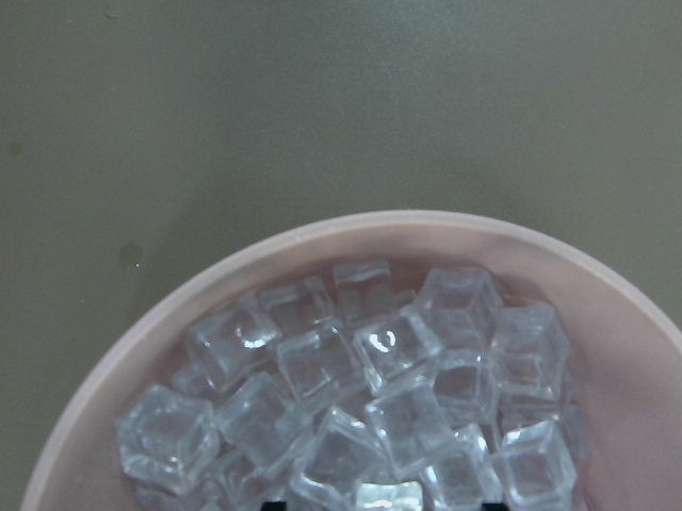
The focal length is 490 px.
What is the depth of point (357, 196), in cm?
22.7
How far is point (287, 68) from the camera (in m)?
0.22
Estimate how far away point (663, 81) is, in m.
0.24
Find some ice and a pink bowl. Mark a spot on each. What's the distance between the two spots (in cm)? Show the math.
Ice: at (168, 442), depth ≈ 15.4 cm
Pink bowl: at (626, 362), depth ≈ 15.5 cm
Offset in the image plane ≈ 14.6 cm
Depth offset = 15.5 - 15.4 = 0.1 cm
Distance = √(offset in the image plane² + depth offset²) = √(14.6² + 0.1²) = 14.6 cm
